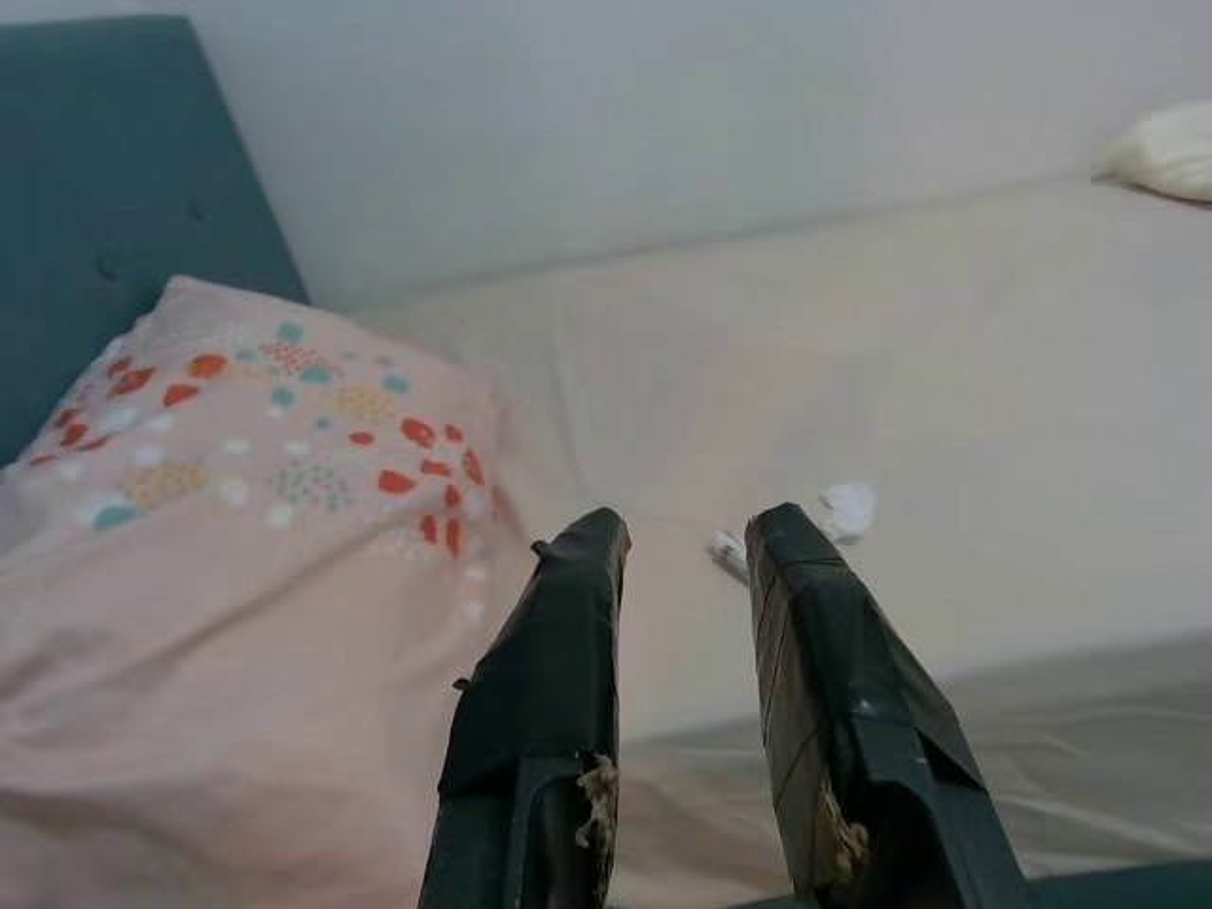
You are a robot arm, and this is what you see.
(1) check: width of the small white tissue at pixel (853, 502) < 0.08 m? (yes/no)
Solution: yes
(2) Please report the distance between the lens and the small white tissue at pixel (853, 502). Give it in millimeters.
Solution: ~637 mm
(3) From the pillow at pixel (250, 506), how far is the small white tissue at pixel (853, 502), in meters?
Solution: ~0.457 m
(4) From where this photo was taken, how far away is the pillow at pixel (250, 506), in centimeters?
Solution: ~50.0 cm
